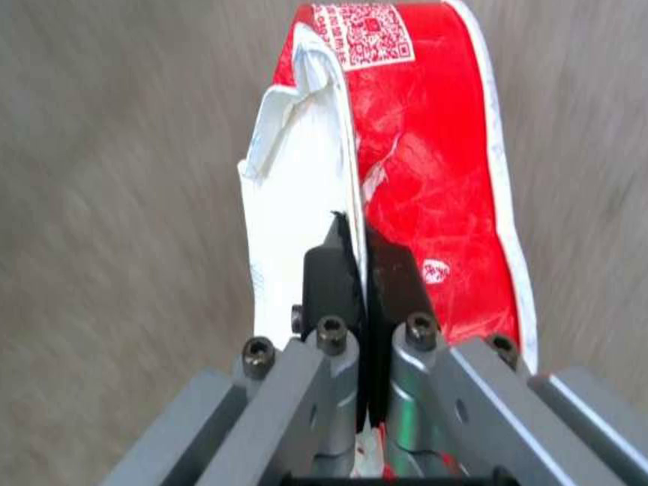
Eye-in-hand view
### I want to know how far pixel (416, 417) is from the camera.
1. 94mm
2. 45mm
1

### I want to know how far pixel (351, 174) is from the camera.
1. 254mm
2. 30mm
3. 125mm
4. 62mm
3

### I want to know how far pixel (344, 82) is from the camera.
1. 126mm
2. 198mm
1

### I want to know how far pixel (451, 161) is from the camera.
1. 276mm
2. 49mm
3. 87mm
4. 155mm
4

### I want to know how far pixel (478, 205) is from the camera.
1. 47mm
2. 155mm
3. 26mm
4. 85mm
2

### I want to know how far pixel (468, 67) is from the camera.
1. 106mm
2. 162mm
2

